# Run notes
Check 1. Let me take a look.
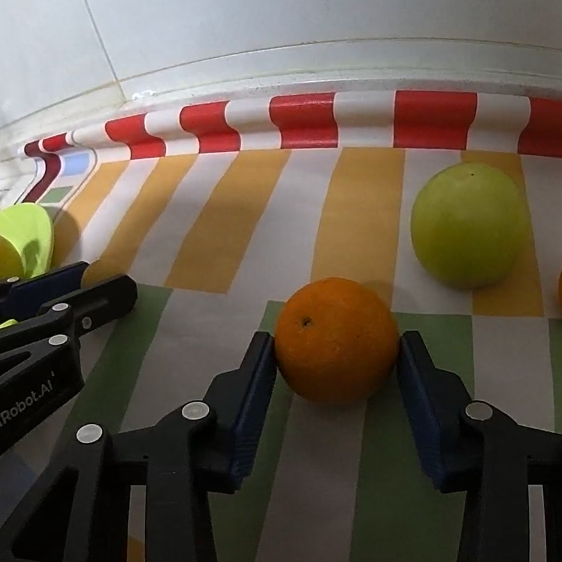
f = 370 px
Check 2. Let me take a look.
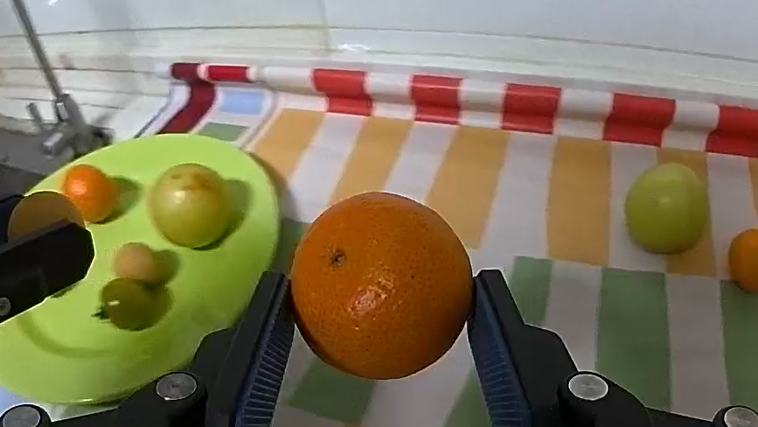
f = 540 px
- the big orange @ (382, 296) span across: 3.8 cm
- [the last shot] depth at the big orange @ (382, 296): 10.2 cm
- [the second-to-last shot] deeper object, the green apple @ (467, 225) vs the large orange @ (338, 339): The green apple
